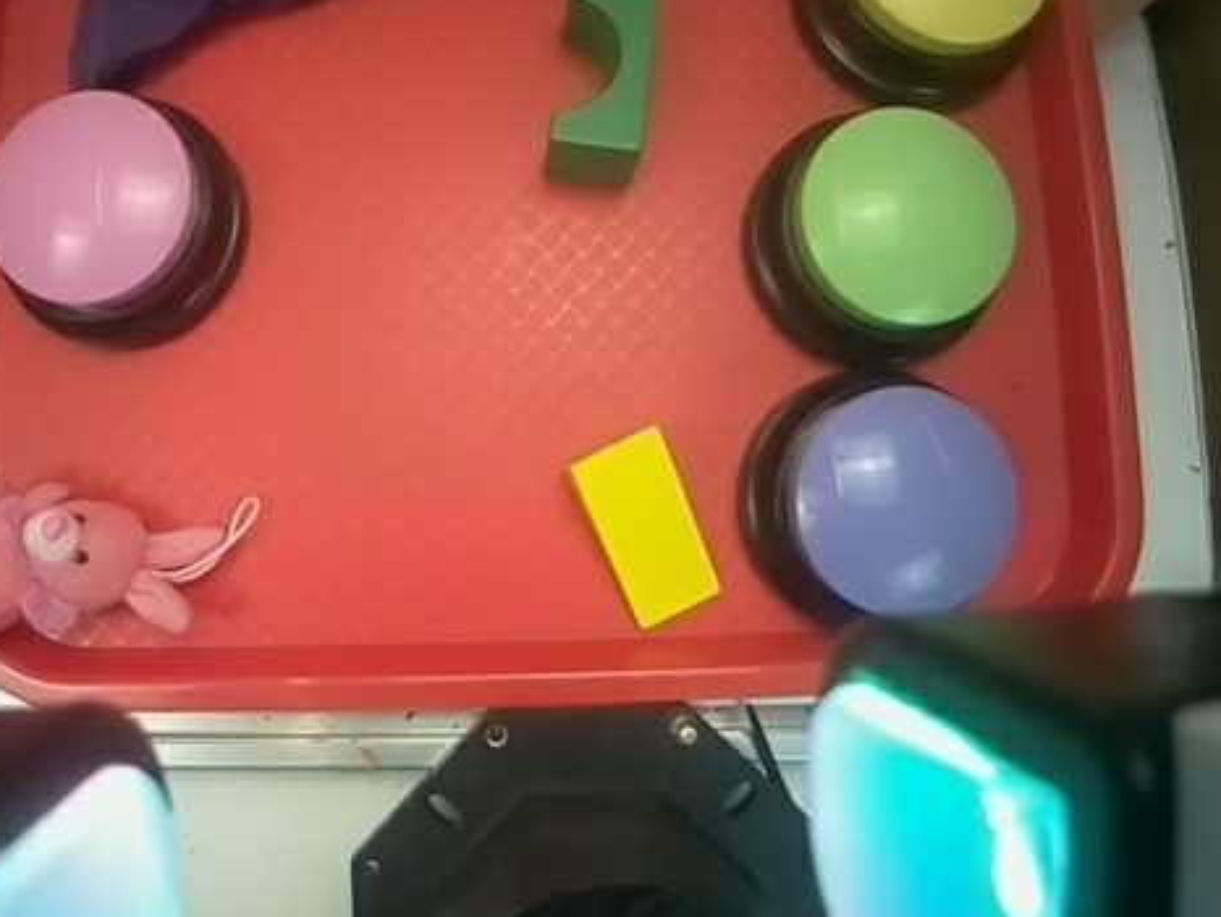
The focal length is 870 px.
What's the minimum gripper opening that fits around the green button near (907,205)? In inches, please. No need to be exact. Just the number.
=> 3
